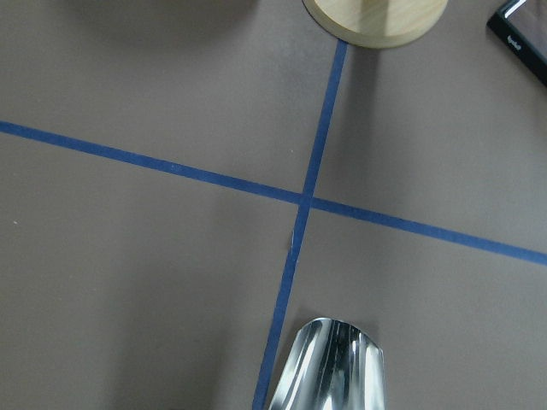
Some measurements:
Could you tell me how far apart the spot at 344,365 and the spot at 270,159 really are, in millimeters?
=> About 186 millimeters
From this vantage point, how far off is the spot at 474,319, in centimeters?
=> About 34.6 centimeters
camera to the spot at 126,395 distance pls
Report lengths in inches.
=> About 12.8 inches
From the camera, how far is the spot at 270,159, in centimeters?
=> About 35.9 centimeters
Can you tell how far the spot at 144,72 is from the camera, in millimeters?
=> About 366 millimeters
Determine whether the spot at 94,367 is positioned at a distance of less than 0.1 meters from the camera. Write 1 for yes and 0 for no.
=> 0
